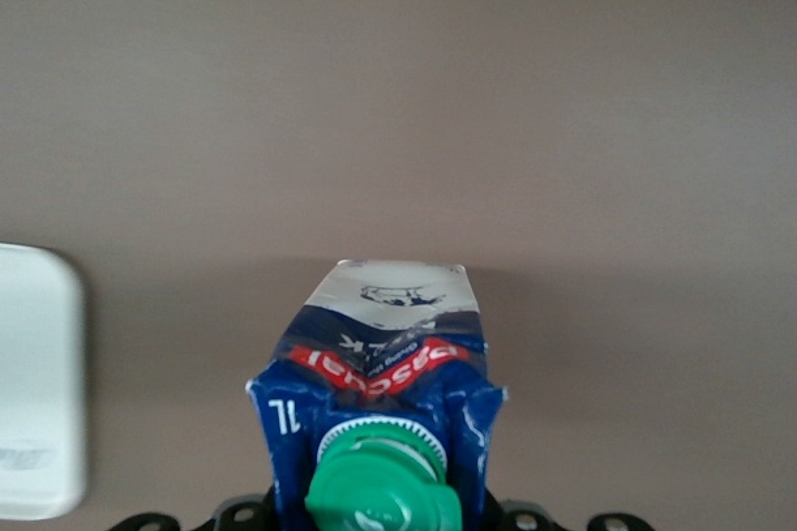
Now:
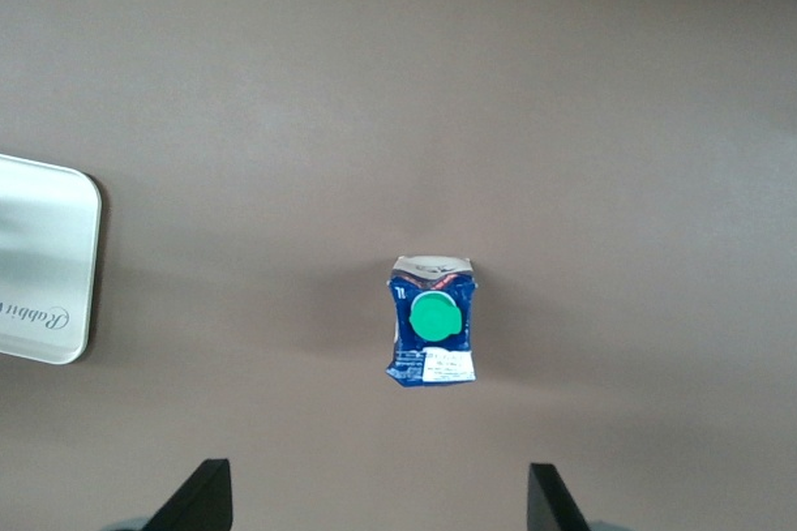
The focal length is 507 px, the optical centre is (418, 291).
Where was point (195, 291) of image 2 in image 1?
[234, 396]
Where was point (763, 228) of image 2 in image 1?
out of view
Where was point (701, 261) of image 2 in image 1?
out of view
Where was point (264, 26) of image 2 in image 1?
[309, 11]
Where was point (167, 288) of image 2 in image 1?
[193, 396]
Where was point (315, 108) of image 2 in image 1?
[393, 130]
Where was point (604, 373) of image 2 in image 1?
[768, 439]
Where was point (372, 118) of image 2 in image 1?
[475, 139]
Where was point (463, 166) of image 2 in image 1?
[600, 199]
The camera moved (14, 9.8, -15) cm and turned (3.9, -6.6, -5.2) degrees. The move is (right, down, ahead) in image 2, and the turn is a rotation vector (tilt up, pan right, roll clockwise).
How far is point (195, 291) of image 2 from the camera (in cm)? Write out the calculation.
Match in image 1: (234, 396)
Lens distortion: small
Without the rotation = (234, 396) rotated by (-3.9, 6.6, 5.2) degrees = (285, 414)
Disparity in y = 414 - 291 = 123 px
Pixels from centre = 414 - 291 = 123 px
Depth = (focal length × move down - pixels from centre × move ahead) / disparity = (507 × 9.8 - 123 × (-15)) / 123 = (4968.6 - (-1845)) / 123 = 6813.6 / 123 = 55.4 cm
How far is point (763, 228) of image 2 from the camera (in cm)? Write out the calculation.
Match in image 1: out of view, so can't triangulate
Depth by eye ≈ 50.7 cm
